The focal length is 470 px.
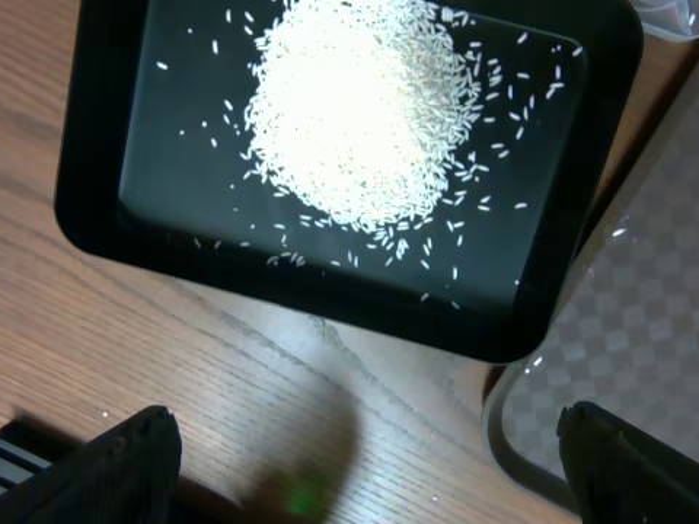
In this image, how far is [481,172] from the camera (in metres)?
0.265

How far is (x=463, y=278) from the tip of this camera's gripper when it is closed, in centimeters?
19.4

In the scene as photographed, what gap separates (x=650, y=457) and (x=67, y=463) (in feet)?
0.281

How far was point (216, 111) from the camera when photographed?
277 mm

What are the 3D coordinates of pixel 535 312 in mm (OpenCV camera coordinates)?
(101, 27, 254)

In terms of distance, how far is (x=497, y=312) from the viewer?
0.908 ft

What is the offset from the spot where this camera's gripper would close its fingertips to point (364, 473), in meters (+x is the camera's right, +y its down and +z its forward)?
(0.008, 0.105, 0.214)

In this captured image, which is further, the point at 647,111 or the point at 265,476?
the point at 265,476

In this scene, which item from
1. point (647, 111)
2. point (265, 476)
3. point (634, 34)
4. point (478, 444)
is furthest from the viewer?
point (265, 476)

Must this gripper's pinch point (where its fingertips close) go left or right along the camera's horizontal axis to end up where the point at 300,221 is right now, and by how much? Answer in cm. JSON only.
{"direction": "left", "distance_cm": 3.1}

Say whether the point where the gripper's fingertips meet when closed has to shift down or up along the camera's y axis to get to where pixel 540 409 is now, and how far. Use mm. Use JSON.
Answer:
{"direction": "down", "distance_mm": 57}

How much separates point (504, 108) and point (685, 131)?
0.098 meters

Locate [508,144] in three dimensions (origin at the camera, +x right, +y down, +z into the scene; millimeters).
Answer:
(89, -65, 261)

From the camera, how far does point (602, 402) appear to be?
11.00 inches

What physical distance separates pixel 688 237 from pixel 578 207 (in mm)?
80

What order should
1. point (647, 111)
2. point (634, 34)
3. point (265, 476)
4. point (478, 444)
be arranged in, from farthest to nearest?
point (265, 476), point (478, 444), point (647, 111), point (634, 34)

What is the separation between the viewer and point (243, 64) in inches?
10.67

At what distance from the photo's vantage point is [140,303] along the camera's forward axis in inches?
12.08

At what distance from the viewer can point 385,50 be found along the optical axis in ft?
0.852

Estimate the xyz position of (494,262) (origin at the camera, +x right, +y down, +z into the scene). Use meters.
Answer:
(0.085, 0.000, 0.273)

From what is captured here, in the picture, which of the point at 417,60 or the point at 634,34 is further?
the point at 417,60

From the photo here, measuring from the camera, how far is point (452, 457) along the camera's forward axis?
0.300 m

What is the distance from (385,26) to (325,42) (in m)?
0.034

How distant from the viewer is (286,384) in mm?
305

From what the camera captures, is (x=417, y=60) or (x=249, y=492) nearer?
(x=417, y=60)

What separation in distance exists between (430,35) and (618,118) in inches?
4.20

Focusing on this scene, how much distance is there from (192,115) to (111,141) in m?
0.050
